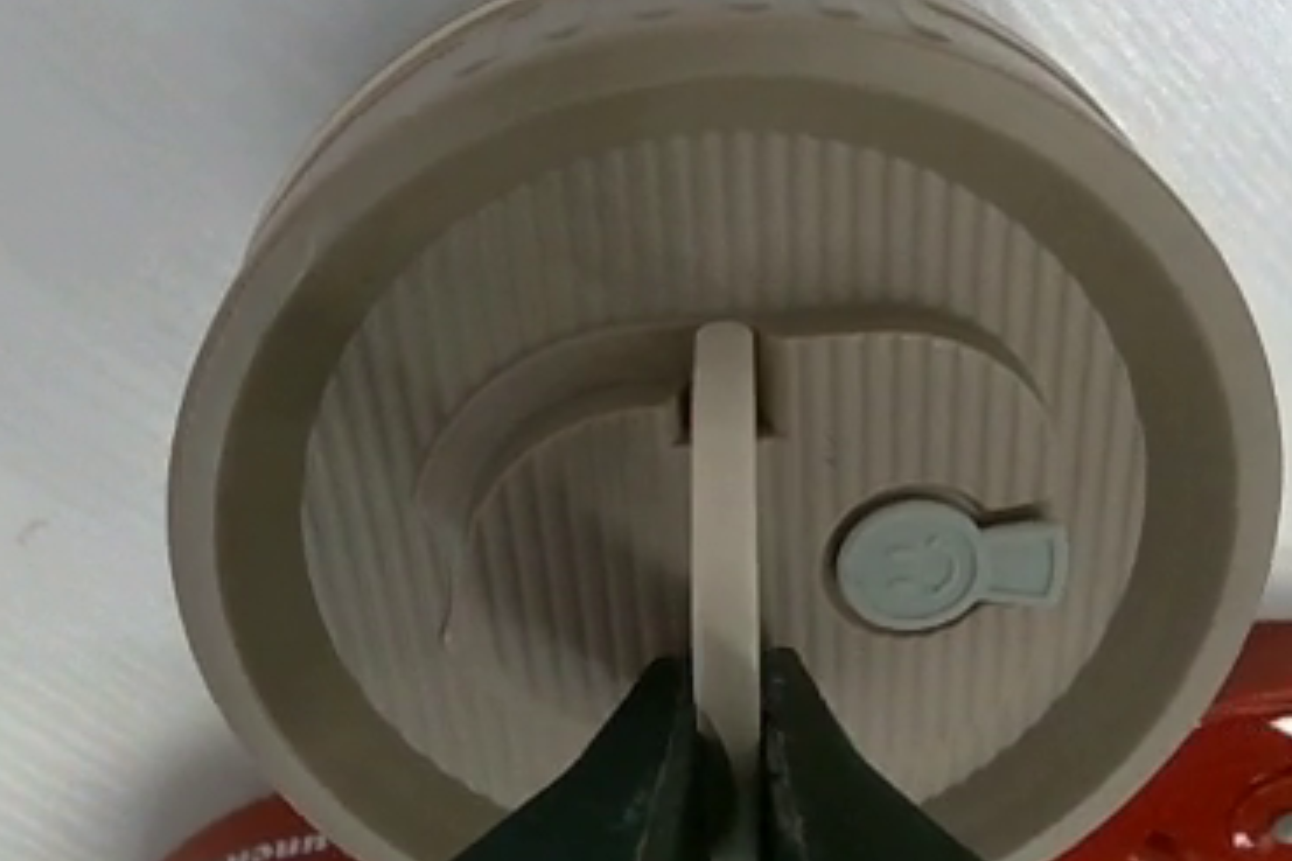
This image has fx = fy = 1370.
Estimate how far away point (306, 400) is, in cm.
13.0
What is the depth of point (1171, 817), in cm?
23.9
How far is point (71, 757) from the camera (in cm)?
22.6
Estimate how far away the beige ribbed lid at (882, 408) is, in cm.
13.5
